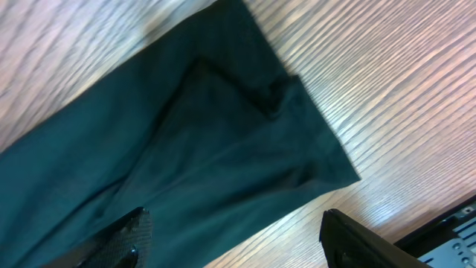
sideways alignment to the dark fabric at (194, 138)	left by 3 centimetres
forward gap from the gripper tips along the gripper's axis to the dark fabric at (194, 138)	10 centimetres
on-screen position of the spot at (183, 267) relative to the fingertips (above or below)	below
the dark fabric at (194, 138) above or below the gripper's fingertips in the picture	above
